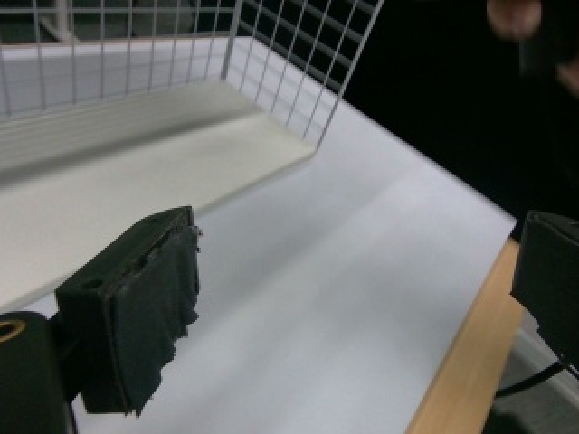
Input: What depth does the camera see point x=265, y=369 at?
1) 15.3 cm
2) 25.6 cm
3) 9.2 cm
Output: 2) 25.6 cm
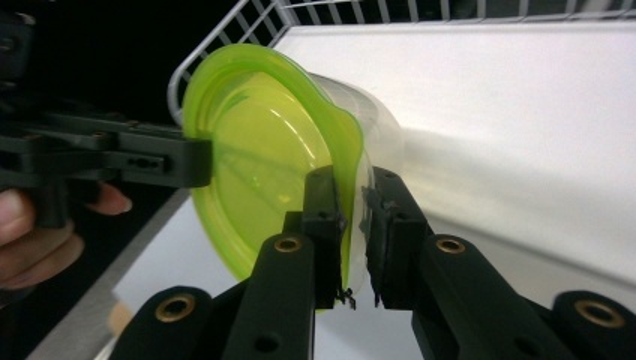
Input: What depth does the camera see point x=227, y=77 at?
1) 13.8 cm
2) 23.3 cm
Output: 1) 13.8 cm
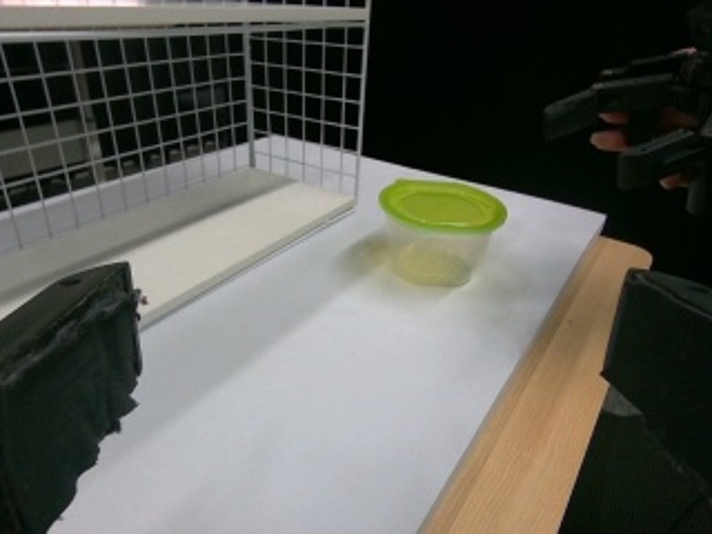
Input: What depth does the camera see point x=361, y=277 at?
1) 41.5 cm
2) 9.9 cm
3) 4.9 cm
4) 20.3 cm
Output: 1) 41.5 cm
